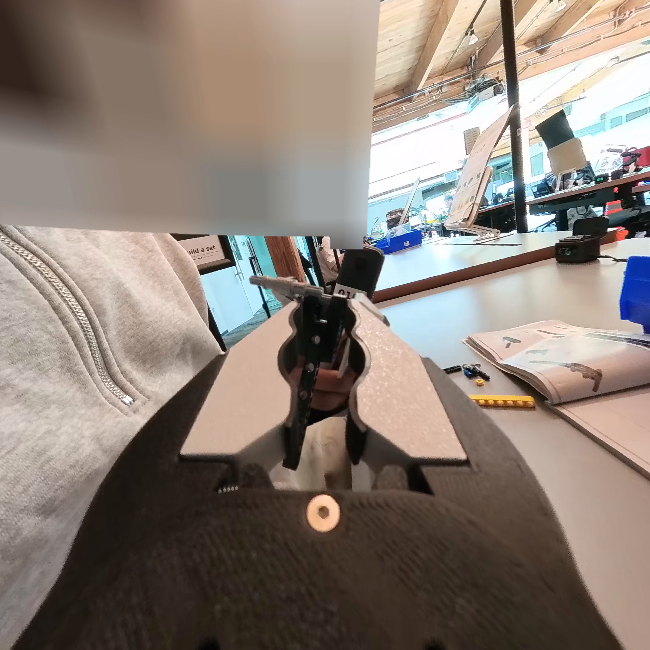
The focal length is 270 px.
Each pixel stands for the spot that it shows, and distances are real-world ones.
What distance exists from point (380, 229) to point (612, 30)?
5002mm

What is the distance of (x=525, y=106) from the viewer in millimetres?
4939

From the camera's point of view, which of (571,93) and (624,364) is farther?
(571,93)

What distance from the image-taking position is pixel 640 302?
0.280 meters

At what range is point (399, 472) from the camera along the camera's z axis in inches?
2.35

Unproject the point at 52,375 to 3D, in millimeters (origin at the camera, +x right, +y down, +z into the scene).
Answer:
(-144, 27, 144)

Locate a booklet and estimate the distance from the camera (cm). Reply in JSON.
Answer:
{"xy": [569, 355], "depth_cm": 28.2}

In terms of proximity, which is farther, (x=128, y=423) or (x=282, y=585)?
(x=128, y=423)

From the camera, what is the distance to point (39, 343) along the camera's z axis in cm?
14.3

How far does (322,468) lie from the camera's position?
0.980 ft

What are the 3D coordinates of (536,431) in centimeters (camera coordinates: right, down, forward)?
(18.0, 9.1, 23.1)

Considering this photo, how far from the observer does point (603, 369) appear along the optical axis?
9.72 inches

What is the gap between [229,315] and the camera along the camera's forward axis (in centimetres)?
461.4

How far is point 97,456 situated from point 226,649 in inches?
6.09

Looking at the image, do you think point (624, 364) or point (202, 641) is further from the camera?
point (624, 364)

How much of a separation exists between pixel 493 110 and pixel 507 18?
15.942 ft

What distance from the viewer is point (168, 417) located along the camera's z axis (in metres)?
0.072

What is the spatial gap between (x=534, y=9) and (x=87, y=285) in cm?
601.9
